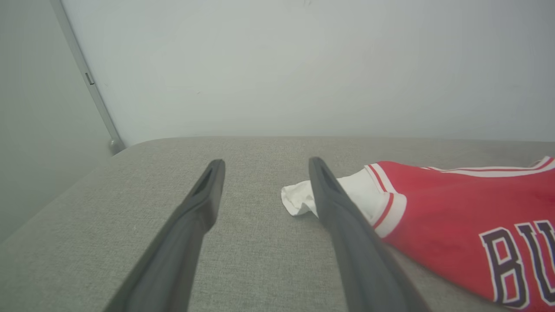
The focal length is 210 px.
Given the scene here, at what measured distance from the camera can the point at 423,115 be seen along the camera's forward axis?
1.916ft

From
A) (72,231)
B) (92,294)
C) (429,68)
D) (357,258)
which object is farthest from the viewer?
(429,68)

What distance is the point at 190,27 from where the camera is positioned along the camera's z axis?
0.541m

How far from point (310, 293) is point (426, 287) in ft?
0.326

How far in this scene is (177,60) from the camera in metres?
0.588

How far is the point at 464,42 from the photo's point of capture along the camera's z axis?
487 mm

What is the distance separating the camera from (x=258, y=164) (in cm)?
34.5

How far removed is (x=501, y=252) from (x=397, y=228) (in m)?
0.078

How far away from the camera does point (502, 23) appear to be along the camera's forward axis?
456 mm

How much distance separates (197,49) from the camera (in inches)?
22.30

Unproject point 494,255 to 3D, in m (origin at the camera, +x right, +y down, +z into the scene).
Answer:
(0.175, 0.085, 0.160)

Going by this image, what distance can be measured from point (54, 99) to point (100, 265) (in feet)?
1.911

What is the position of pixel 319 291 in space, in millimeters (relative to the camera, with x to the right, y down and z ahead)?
(36, 121, 177)

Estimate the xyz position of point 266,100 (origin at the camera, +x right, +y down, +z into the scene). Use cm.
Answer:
(-3.1, -14.3, 61.5)

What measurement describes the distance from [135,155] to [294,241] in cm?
36.4

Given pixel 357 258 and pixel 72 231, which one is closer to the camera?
pixel 357 258

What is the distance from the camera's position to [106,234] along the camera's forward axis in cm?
23.9

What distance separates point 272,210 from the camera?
255mm

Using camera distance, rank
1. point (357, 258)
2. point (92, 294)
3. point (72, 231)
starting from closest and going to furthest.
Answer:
point (357, 258), point (92, 294), point (72, 231)

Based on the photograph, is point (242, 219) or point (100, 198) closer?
point (242, 219)

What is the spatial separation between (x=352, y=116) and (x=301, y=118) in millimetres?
145

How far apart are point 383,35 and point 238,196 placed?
507 mm
